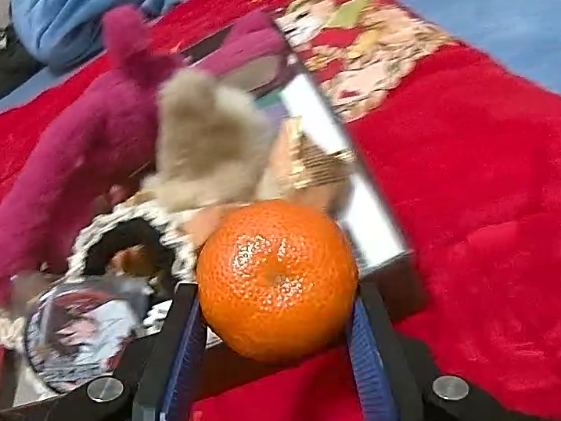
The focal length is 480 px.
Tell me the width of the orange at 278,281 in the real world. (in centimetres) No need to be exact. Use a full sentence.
The width of the orange at 278,281 is 4 centimetres.

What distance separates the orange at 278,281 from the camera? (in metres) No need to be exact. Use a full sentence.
In camera coordinates, the orange at 278,281 has a depth of 0.10 metres.

